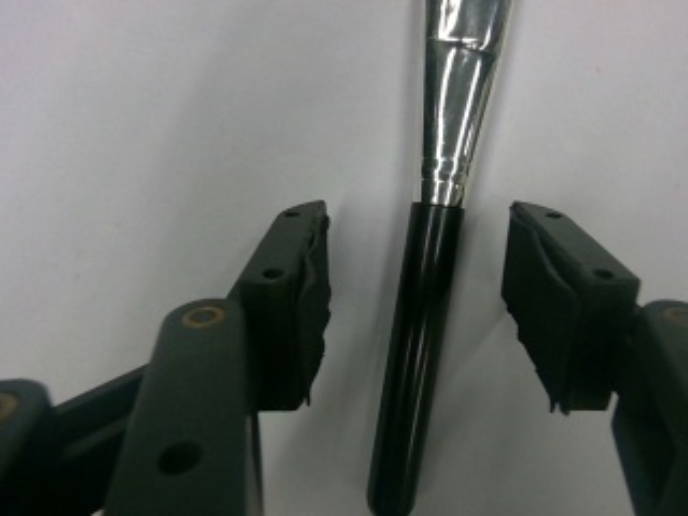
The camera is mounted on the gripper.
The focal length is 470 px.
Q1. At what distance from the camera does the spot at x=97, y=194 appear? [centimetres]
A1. around 11.7 cm

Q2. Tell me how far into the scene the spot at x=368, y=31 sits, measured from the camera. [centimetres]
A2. around 10.7 cm

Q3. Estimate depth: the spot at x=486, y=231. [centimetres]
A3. around 11.0 cm

